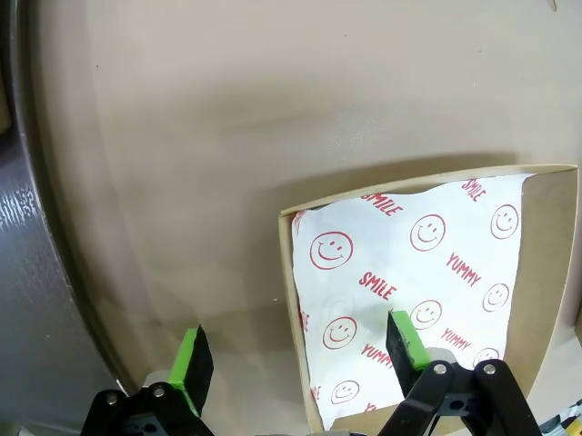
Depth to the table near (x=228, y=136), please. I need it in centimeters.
approx. 12.4 centimeters

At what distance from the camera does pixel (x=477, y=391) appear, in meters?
approx. 0.080 meters

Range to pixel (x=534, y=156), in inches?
approx. 5.2 inches

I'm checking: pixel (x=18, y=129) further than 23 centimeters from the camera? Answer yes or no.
no

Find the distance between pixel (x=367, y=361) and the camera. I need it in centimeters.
approx. 16.0 centimeters

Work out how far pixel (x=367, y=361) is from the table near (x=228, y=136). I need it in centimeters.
approx. 13.0 centimeters

